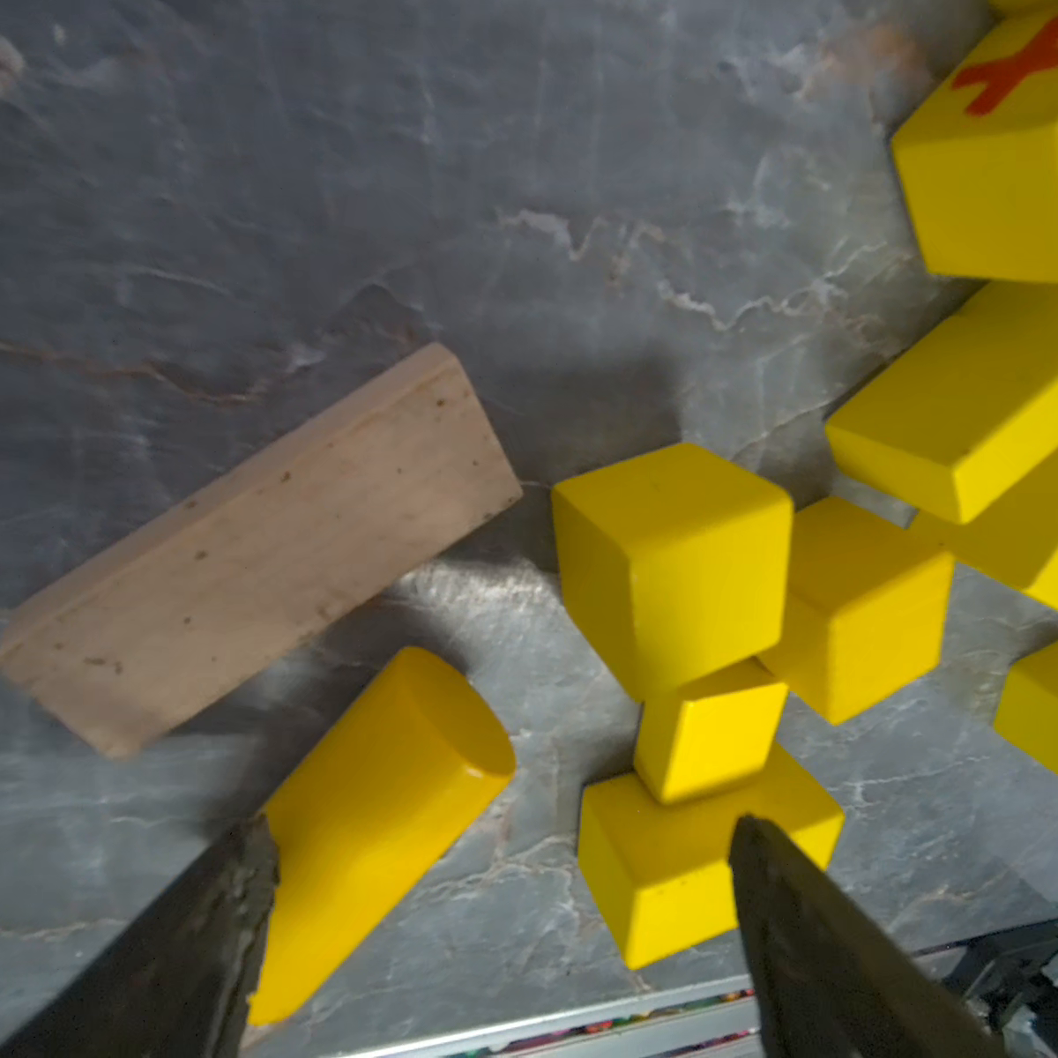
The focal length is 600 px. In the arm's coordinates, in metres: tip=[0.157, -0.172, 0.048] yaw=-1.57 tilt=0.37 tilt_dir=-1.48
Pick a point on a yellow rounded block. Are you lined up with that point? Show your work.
Yellow rounded block: at (376, 808)
Where the gripper would land: (468, 809)
Offset right in the picture ≈ -0.015 m
Offset up in the picture ≈ 0.003 m
Picture right, in the arm's axes = (cos(yaw), sin(yaw)) = (cos(-1.57), sin(-1.57)) = (0.001, -1.000)
Picture up, in the arm's axes = (-sin(yaw), cos(yaw)) = (1.000, 0.001)
Move = offset right × picture right + offset up × picture up = -0.015 × (0.001, -1.000) + 0.003 × (1.000, 0.001) = (0.003, 0.015) m
Goal = tip + move = (0.157, -0.172) + (0.003, 0.015) = (0.160, -0.157) m
Length of the move = √(0.003² + 0.015²) = 0.015 m
Lined up (within 0.02 m)? 0.015 < 0.02, so yes
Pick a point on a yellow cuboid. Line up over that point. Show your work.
Yellow cuboid: at (667, 861)
Where the gripper would land: (468, 809)
Offset right in the picture ≈ 0.047 m
Offset up in the picture ≈ -0.035 m
Picture right, in the arm's axes = (cos(yaw), sin(yaw)) = (cos(-1.57), sin(-1.57)) = (0.001, -1.000)
Picture up, in the arm's axes = (-sin(yaw), cos(yaw)) = (1.000, 0.001)
Move = offset right × picture right + offset up × picture up = 0.047 × (0.001, -1.000) + (-0.035) × (1.000, 0.001) = (-0.035, -0.047) m
Goal = tip + move = (0.157, -0.172) + (-0.035, -0.047) = (0.122, -0.219) m
Length of the move = √((-0.035)² + (-0.047)²) = 0.059 m
Lined up before moving (within 0.02 m)? 0.059 ≥ 0.02, so no
